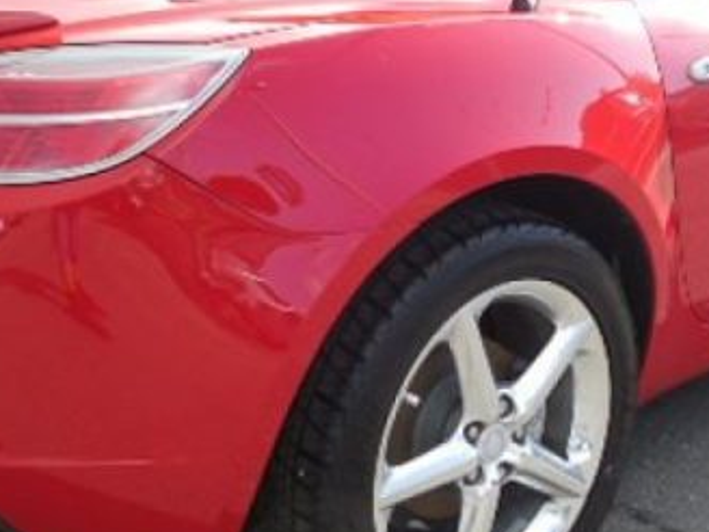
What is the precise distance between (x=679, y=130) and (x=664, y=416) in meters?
0.95

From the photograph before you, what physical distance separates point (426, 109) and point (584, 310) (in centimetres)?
51

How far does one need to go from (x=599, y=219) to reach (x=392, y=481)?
2.09 ft

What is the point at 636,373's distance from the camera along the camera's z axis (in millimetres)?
2429

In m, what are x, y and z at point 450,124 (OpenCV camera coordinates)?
(0.15, -0.22, 1.99)

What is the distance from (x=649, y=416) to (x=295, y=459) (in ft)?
4.64

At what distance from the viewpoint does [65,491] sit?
1.83 m

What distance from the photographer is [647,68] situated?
7.65 feet

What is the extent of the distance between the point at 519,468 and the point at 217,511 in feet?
1.91

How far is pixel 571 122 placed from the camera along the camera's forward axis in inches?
85.0

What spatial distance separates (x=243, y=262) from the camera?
1.79 meters

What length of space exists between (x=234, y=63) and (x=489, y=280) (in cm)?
54

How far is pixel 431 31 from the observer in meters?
2.05

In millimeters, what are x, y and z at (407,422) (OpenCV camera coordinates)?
(87, 253, 2153)

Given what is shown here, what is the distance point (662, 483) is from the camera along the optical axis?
281 cm

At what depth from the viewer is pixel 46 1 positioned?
2.12 meters

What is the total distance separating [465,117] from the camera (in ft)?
6.59

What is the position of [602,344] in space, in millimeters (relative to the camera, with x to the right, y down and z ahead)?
(436, 138, 2312)
